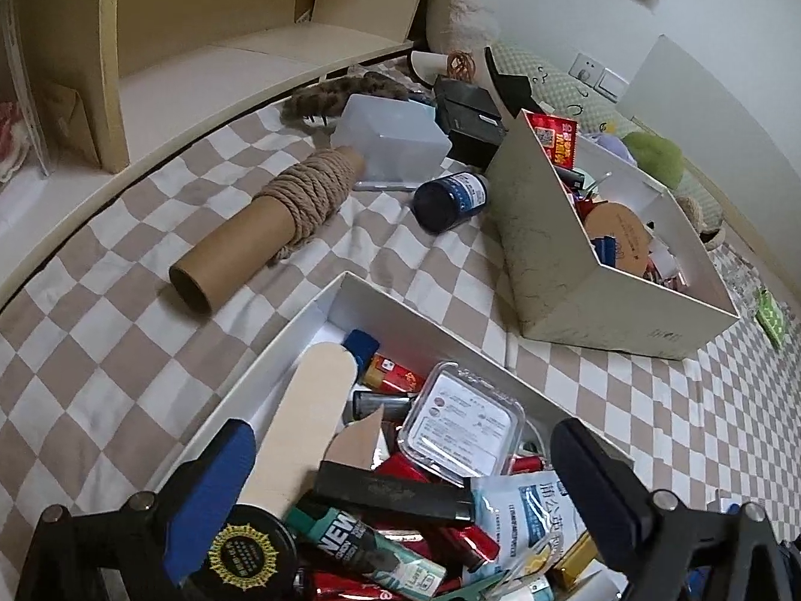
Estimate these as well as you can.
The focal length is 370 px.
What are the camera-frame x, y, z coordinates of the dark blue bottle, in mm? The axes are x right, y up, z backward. 49, 112, -329
